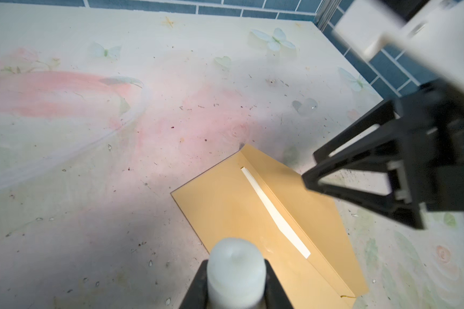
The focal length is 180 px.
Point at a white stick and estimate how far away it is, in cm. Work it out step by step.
Pixel: (235, 249)
Edges: (206, 273), (265, 273)
Apparent size = 265 - 206 = 59 px
Physical size ≈ 2.4 cm
Distance from the camera = focal length × physical size / apparent size = 180 × 2.4 / 59 = 7.3 cm
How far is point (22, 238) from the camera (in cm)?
16.0
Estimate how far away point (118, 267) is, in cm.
16.8
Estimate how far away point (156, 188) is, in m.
0.211
